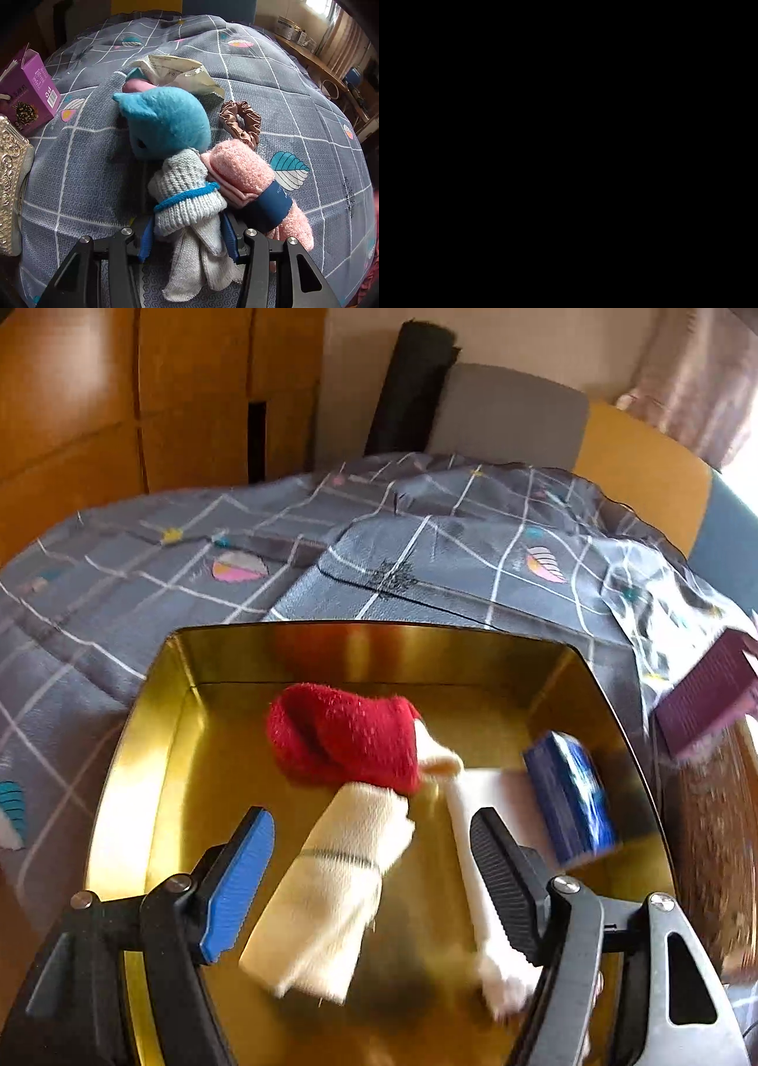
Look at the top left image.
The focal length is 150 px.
If you measured from the camera, how much farther would the brown scrunchie @ x=242, y=121 be than the pink fuzzy roll @ x=242, y=170? Approximately 2.5 inches.
Which is nearer to the camera, would you say: the blue plush toy @ x=165, y=121 or the point at x=238, y=133? The blue plush toy @ x=165, y=121.
Checking: how far is the point at x=96, y=92 from my camera right now? It's 6.1 inches away.
Please tell me the depth of the point at x=104, y=224 as seen from the camera. Close to 4.3 inches.
What depth does the camera see the point at x=259, y=86 at? Around 8.0 inches.
please estimate depth for the point at x=232, y=61 I'd say 8.6 inches.
please estimate depth for the point at x=278, y=221 Roughly 3.3 inches.
